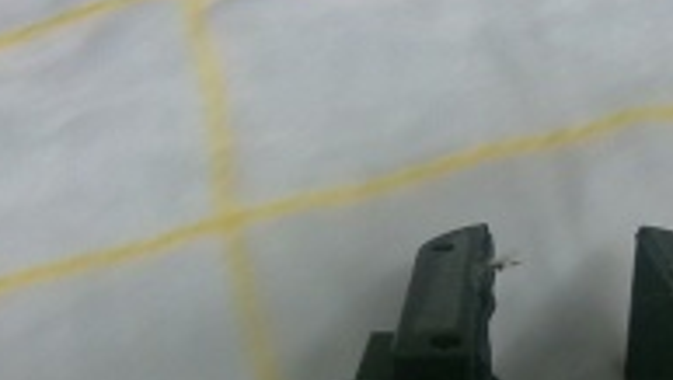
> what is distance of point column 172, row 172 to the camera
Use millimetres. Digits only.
131
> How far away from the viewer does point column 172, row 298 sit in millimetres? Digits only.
121
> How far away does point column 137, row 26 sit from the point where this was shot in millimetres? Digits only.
147
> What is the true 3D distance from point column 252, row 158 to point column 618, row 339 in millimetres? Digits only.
65
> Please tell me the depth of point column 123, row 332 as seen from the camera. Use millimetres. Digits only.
119
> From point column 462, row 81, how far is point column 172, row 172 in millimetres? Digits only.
50
